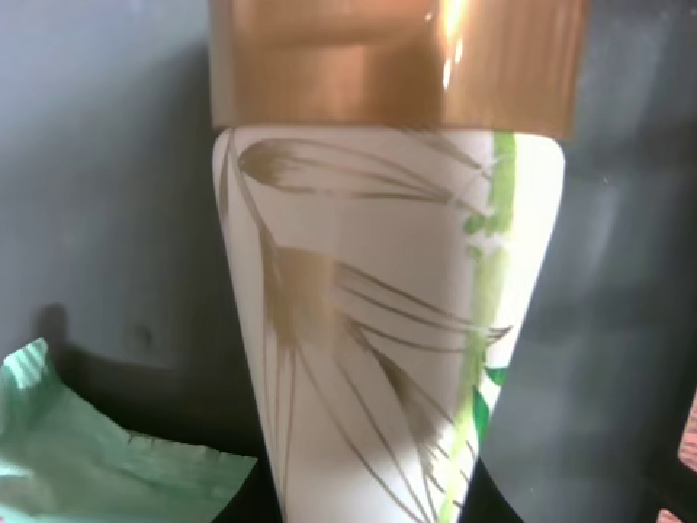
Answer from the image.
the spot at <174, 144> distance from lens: 11cm
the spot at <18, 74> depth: 11cm
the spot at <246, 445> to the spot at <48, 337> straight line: 6cm
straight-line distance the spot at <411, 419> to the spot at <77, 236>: 9cm
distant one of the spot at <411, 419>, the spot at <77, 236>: the spot at <77, 236>
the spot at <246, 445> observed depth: 12cm
